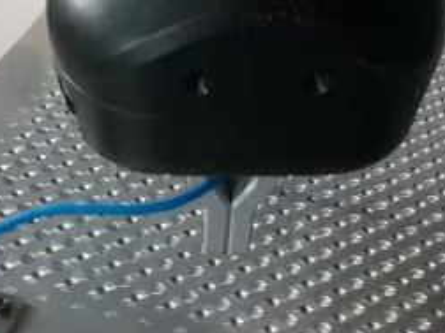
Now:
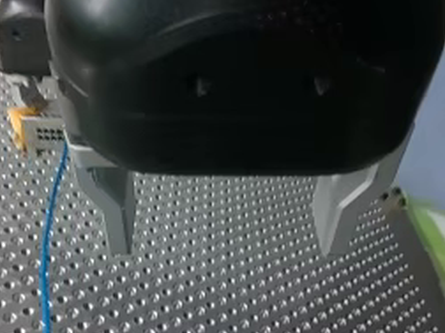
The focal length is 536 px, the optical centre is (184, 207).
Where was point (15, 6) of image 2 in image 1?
out of view
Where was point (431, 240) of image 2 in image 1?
out of view
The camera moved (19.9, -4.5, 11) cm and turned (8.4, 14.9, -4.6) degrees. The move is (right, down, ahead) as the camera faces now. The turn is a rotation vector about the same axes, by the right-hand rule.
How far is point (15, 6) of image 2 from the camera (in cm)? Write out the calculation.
In image 1: out of view, so can't triangulate
Depth by eye ≈ 27.0 cm
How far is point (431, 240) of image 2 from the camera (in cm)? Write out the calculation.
In image 1: out of view, so can't triangulate
Depth by eye ≈ 71.4 cm
